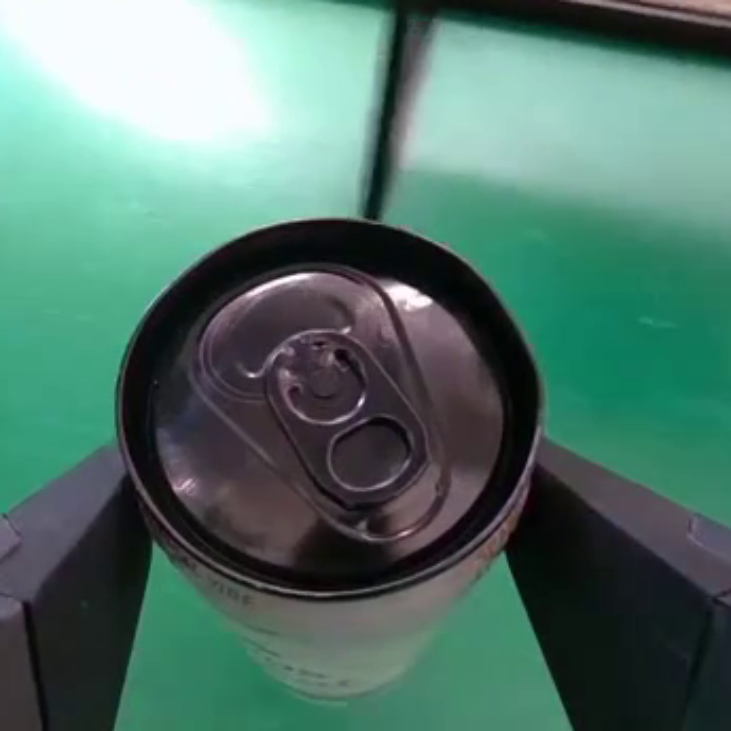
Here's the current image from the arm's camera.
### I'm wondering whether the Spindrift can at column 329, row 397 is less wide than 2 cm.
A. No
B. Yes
A.

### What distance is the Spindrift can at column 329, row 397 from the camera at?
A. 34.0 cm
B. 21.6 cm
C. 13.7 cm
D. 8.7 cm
D.

